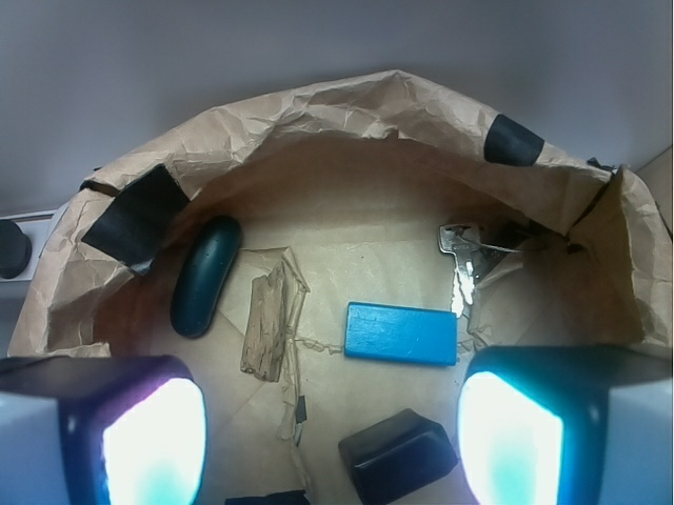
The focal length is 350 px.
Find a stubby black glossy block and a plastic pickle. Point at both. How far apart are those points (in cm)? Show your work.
Stubby black glossy block: pixel (396, 453), depth ≈ 15.6 cm
Plastic pickle: pixel (205, 276), depth ≈ 20.1 cm
Offset across the image ≈ 12.9 cm
Depth offset = 20.1 - 15.6 = 4.5 cm
Straight-line distance = sqrt(offset across the image^2 + depth offset^2) = sqrt(12.9^2 + 4.5^2) = 13.7 cm
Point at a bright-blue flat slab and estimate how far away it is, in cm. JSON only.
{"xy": [400, 332], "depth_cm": 19.4}
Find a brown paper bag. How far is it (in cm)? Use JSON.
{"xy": [349, 116], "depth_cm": 14.7}
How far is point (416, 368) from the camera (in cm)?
20.0
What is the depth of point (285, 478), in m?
0.19
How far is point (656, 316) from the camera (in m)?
0.10
